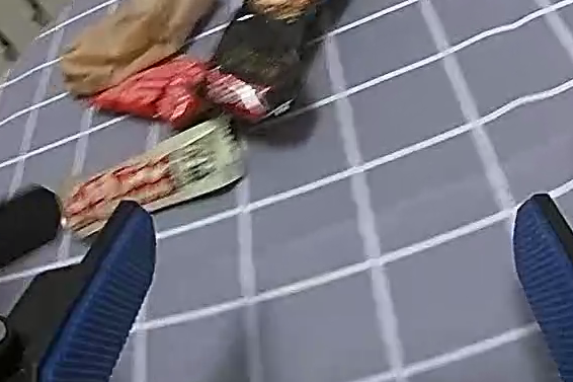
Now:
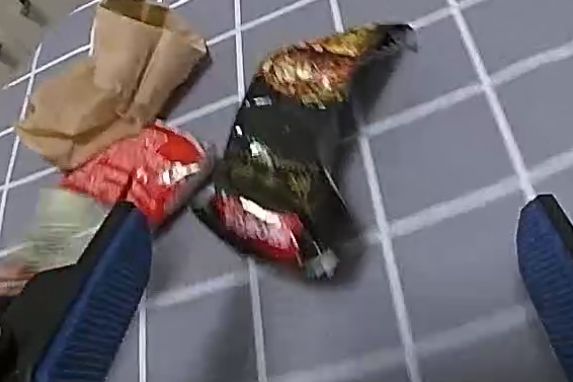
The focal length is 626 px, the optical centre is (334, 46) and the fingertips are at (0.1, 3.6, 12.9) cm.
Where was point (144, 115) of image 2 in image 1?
[175, 37]
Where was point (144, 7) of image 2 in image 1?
out of view
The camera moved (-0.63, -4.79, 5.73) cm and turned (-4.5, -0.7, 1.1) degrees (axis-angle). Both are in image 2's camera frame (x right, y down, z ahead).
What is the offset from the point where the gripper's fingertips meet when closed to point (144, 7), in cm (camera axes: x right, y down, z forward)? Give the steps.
In image 1: out of view, so can't triangulate
Depth by eye ≈ 22.0 cm
Right of the camera ≈ -6.9 cm
Down from the camera ≈ -1.4 cm
Offset = (right, down, depth) - fingertips = (-6.9, -1.4, 22.0) - (0.1, 3.6, 12.9) = (-7.0, -5.0, 9.1) cm
Would closing now pinch that exact spot? no
